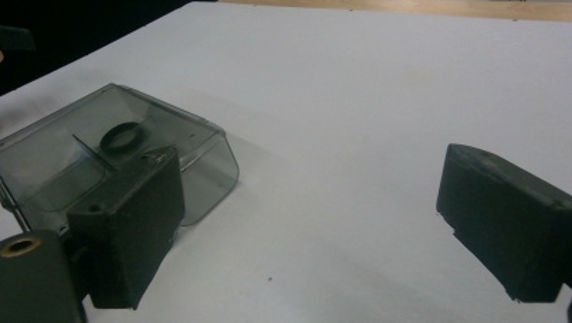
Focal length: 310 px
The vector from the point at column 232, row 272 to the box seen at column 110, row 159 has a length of 7 inches.
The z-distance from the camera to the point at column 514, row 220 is 3 inches.
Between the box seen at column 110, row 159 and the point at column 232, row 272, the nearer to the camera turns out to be the point at column 232, row 272.
